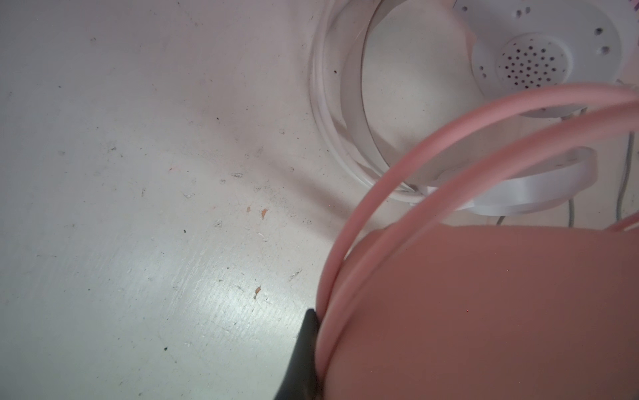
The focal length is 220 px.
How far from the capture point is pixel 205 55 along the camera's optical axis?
0.523 feet

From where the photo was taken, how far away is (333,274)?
0.079 m

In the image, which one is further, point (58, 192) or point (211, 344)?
point (211, 344)

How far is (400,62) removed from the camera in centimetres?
20.5

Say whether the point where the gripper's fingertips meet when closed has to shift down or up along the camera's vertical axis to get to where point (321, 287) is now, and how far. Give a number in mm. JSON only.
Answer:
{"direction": "up", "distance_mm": 20}

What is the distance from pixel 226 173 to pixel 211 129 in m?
0.032

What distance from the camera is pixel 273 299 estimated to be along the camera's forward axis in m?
0.197

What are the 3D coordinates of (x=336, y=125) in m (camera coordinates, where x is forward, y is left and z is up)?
(0.194, -0.013, 0.057)

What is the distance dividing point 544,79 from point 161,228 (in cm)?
31.9

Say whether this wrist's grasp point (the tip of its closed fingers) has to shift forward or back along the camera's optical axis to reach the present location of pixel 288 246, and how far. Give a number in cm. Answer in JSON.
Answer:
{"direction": "forward", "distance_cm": 10.1}

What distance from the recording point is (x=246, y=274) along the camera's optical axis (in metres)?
0.187

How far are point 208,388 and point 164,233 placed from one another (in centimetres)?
13.0

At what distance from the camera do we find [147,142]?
156mm

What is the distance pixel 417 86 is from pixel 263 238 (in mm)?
193

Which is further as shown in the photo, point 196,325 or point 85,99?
point 196,325

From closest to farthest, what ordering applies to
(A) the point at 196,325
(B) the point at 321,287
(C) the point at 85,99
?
(B) the point at 321,287 < (C) the point at 85,99 < (A) the point at 196,325

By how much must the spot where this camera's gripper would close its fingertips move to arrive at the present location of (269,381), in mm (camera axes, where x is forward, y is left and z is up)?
(111, 47, -108)

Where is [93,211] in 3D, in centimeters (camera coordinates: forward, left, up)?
(15.2, 15.5, -0.9)

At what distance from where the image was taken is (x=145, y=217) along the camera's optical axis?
0.161m

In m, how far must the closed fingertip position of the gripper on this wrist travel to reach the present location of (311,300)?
0.120

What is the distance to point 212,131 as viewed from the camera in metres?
0.167

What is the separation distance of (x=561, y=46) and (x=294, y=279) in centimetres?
26.2

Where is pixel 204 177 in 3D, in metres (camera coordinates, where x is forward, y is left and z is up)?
(0.169, 0.088, 0.013)

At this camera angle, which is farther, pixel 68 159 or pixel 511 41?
pixel 511 41

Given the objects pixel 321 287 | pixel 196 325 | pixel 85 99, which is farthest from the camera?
pixel 196 325

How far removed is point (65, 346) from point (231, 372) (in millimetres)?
117

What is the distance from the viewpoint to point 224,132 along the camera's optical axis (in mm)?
169
